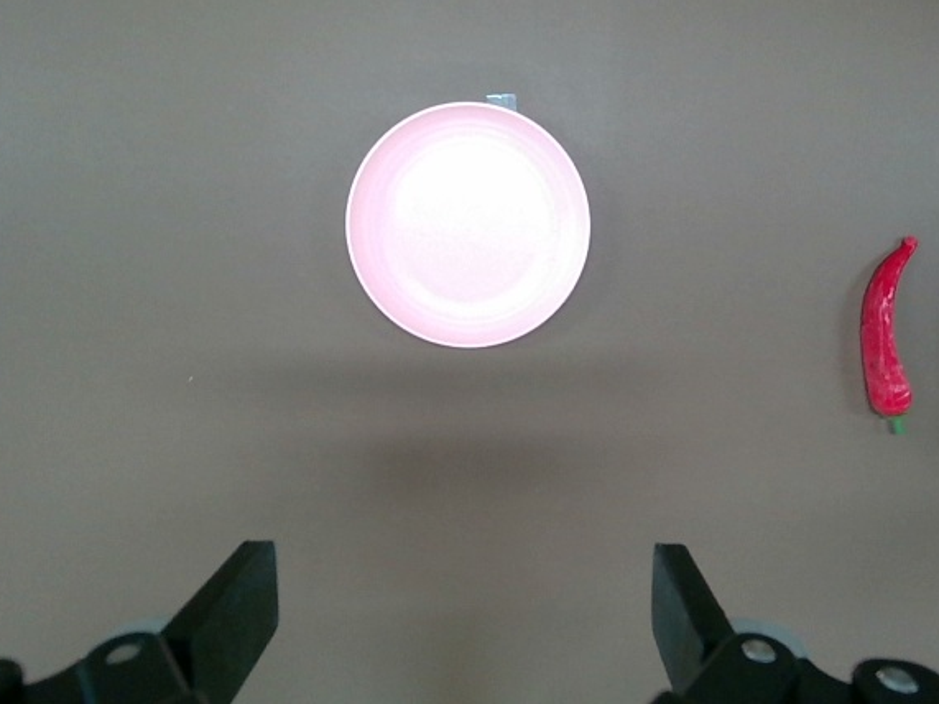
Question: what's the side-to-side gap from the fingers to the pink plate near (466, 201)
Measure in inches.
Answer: left: 1.0 in

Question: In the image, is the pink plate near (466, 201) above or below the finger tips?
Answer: above

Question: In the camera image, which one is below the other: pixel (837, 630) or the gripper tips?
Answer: pixel (837, 630)

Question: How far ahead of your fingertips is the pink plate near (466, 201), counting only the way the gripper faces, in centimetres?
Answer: around 38.3 cm

